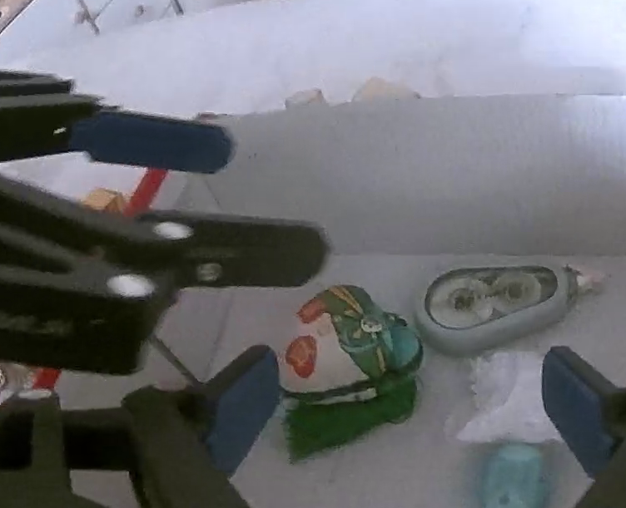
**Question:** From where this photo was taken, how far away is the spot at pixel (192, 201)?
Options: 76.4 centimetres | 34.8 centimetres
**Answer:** 34.8 centimetres

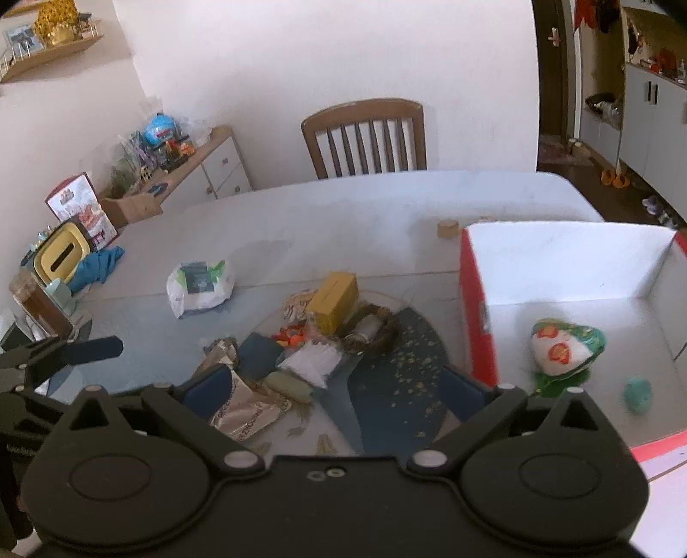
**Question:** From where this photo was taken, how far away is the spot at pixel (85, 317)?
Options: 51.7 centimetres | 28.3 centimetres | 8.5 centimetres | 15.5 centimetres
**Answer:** 51.7 centimetres

